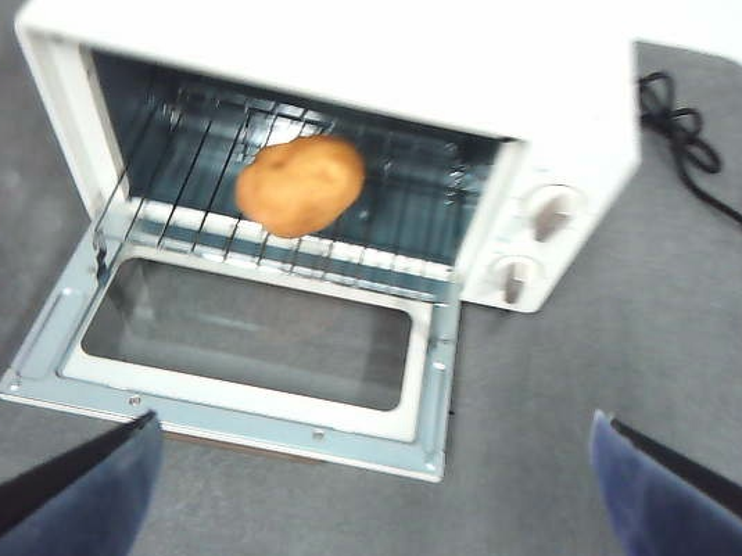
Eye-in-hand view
Is the potato left or right of the gripper, and by how much? Answer: 56 mm left
Which way should the end effector shift to line up with the oven, left or right? Answer: left
distance camera the potato Answer: ~405 mm
